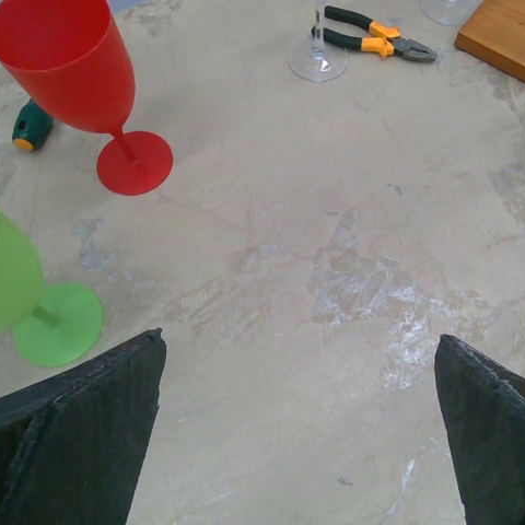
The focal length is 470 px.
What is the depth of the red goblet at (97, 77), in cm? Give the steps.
True size ≈ 7.0 cm
Edges: (54, 115), (127, 53)
Apparent size = √((127 − 54)² + (115 − 53)²) = 96 px
Distance = focal length × true size ÷ apparent size = 470 × 7.0 ÷ 96 = 34.3 cm
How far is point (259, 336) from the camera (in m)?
0.407
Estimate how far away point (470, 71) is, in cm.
53.2
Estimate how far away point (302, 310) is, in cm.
41.7
